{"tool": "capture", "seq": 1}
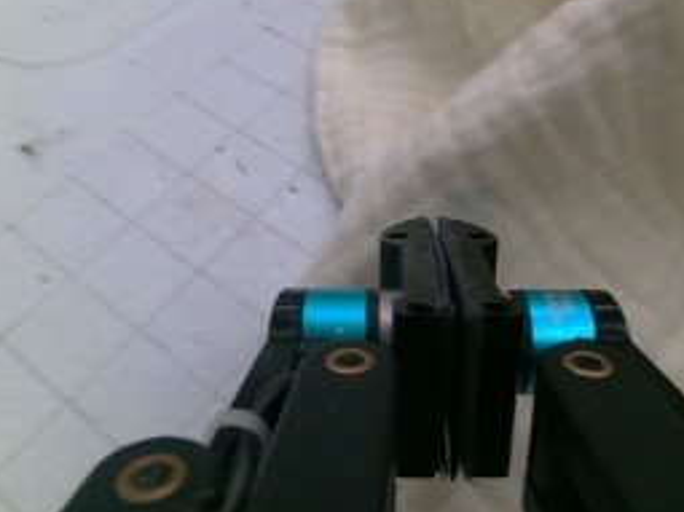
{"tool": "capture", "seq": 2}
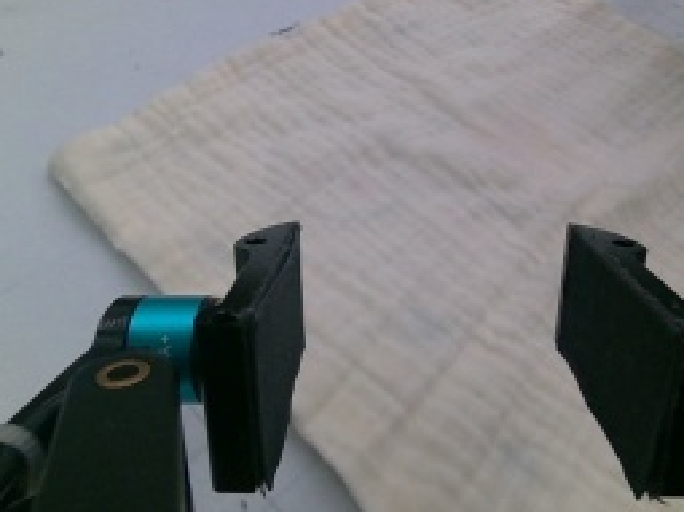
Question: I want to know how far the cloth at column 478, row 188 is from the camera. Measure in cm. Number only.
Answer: 22.9

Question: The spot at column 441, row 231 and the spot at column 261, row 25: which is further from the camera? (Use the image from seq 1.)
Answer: spot at column 261, row 25

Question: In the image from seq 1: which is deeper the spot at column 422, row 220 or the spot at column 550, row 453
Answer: spot at column 422, row 220

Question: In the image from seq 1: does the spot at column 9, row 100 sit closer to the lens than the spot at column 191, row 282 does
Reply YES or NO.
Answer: NO.

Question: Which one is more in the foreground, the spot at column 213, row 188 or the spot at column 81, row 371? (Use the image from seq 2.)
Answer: spot at column 81, row 371

